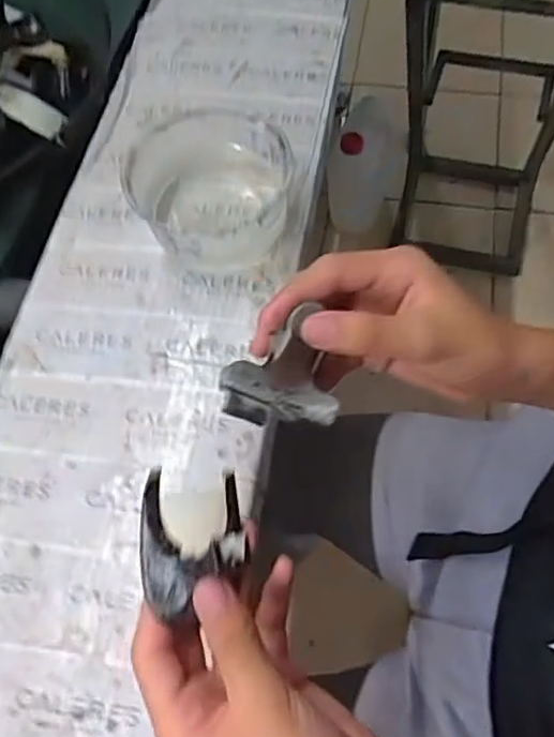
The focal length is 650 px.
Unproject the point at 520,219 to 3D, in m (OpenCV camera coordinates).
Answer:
(0.545, -0.335, 1.418)

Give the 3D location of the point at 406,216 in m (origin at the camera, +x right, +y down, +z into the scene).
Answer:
(0.303, -0.353, 1.494)

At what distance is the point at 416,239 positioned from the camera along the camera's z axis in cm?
149.3

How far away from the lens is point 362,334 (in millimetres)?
316

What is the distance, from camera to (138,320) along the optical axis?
1.576 feet

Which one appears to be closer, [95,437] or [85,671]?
[85,671]

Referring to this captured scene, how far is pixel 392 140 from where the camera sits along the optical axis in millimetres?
1502

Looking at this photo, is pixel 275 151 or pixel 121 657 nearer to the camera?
pixel 121 657

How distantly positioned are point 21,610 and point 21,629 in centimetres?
1.1

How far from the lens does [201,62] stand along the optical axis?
0.59 m

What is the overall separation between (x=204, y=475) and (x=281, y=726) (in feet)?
0.56

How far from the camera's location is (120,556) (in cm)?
40.9

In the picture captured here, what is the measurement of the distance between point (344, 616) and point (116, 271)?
0.81m

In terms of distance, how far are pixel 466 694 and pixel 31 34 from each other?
25.70 inches

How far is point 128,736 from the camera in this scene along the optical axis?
1.198 feet

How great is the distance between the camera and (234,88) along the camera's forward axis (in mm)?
580

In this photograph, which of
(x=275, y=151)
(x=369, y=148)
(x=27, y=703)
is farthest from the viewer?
(x=369, y=148)

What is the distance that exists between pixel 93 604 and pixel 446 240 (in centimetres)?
128.3

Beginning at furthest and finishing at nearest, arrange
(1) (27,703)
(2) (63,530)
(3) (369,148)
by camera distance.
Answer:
1. (3) (369,148)
2. (2) (63,530)
3. (1) (27,703)

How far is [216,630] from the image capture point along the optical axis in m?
0.29

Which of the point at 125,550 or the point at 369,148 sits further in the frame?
the point at 369,148

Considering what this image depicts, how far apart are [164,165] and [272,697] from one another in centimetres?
36.5

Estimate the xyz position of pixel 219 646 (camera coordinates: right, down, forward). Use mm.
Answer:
(-25, 122, 292)
